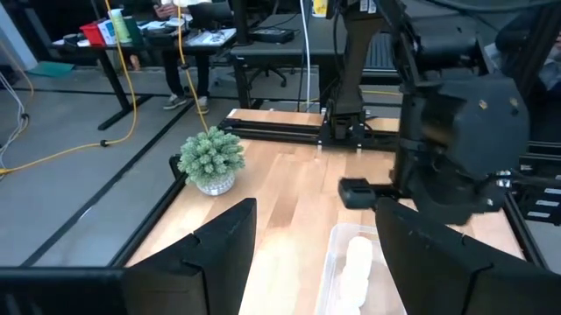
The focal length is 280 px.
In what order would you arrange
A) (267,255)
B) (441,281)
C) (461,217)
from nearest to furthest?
(441,281) → (461,217) → (267,255)

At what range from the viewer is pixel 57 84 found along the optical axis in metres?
4.09

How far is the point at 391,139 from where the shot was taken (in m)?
0.77

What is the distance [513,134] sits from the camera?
0.23 metres

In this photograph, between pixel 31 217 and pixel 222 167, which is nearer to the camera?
pixel 222 167

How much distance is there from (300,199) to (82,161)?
2.59 meters

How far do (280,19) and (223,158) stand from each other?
0.99m

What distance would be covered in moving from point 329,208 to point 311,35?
838 mm

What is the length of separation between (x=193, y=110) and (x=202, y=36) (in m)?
1.09

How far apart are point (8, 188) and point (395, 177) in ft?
9.99

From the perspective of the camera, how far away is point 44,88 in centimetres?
399.3

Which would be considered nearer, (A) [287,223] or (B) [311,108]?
(A) [287,223]

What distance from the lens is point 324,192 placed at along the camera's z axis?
0.67 metres

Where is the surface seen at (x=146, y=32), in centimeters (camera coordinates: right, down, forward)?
(-113.9, -107.4, 235.7)

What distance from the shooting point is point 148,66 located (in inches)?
172.52

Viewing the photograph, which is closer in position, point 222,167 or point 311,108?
point 222,167

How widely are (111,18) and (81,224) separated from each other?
1.56 meters

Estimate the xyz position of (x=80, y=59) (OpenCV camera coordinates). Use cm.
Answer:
(-333.7, -166.4, 462.0)

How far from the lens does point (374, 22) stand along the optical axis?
0.51 m

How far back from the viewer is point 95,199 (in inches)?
81.77

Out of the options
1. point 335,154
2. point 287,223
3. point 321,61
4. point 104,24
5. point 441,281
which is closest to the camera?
point 441,281

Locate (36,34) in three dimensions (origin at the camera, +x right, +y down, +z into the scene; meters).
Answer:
(-3.809, -1.954, 4.342)

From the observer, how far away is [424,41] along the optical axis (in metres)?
0.28
